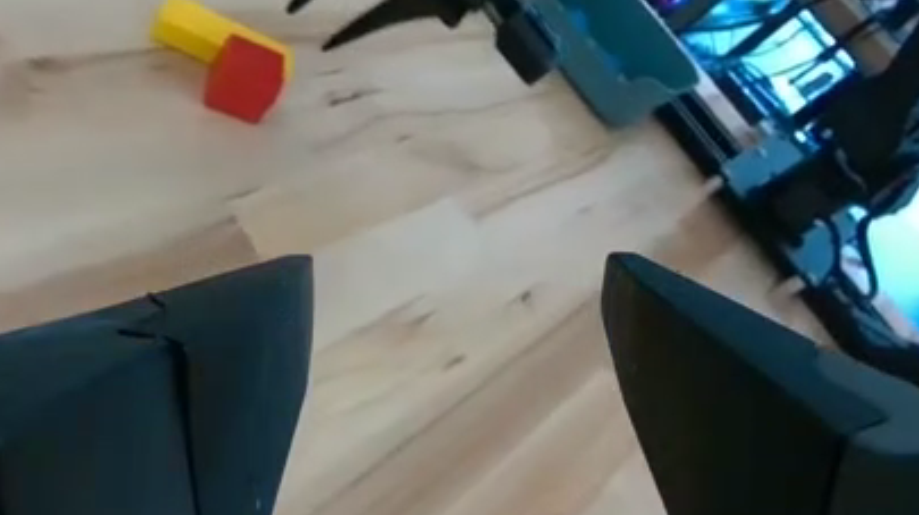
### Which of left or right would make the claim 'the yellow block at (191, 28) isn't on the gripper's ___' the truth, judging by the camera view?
right

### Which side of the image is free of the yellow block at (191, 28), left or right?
right

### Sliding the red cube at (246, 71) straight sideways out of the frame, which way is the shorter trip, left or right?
left

